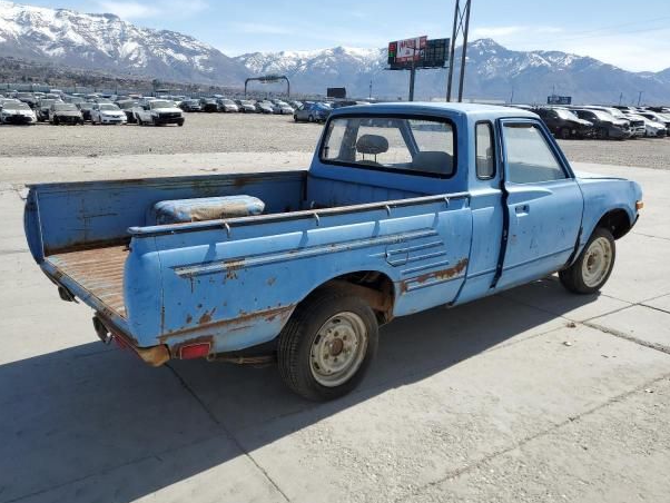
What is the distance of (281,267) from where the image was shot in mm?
3050

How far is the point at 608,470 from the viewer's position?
10.1 ft

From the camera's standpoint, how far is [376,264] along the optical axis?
139 inches

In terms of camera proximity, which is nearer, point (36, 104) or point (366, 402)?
point (366, 402)

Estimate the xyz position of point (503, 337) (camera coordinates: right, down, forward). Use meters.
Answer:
(1.47, 0.75, 4.81)

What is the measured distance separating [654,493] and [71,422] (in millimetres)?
3340

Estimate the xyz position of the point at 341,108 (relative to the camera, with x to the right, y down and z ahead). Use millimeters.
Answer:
(60, -1393, 5390)

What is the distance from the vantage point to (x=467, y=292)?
4.29m

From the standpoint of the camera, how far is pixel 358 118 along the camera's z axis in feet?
16.6

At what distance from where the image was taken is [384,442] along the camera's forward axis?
10.7ft

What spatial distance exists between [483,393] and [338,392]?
102 centimetres

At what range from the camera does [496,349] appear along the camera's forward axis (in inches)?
180

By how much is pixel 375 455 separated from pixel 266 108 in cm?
6019

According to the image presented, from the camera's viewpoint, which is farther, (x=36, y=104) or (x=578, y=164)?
(x=36, y=104)

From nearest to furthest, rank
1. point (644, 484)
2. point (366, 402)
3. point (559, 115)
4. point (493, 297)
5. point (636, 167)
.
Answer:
point (644, 484) → point (366, 402) → point (493, 297) → point (636, 167) → point (559, 115)

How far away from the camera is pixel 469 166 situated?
165 inches

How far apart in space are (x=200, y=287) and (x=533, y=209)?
2.99m

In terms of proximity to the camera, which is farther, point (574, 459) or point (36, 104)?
point (36, 104)

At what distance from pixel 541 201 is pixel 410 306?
1645 mm

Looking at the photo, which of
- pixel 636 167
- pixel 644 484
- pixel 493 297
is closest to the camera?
pixel 644 484

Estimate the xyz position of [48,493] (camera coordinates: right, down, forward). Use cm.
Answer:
(-144, 121, 277)

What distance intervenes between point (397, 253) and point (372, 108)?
187 cm

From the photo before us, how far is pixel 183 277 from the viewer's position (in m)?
2.71
